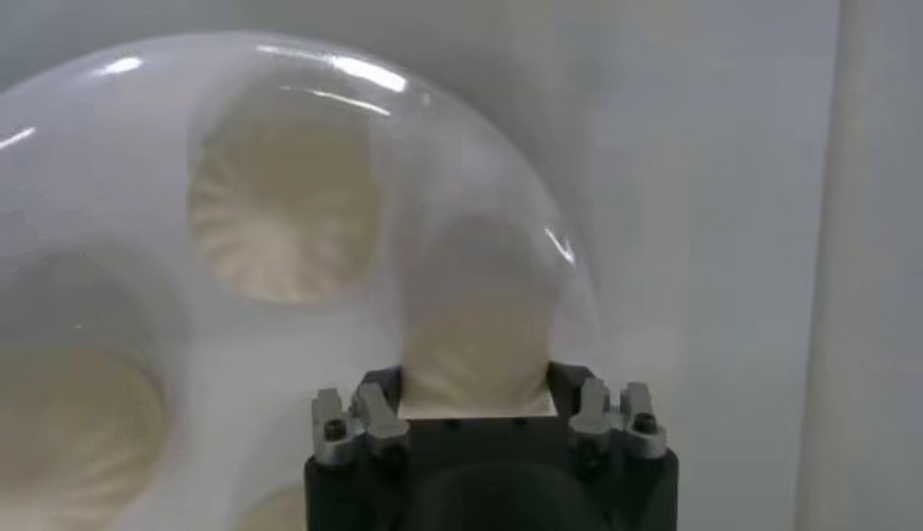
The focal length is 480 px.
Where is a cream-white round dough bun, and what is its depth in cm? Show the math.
Location: (283, 201)
Endpoints: (188, 211), (380, 211)
Span in pixels = 380 - 188 = 192 px
Actual span ≈ 8.5 cm
Depth = focal length · actual span / span in pixels = 480 · 8.5 / 192 = 21.2 cm
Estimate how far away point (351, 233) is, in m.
0.231
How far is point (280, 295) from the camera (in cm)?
21.7
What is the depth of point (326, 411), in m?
0.166
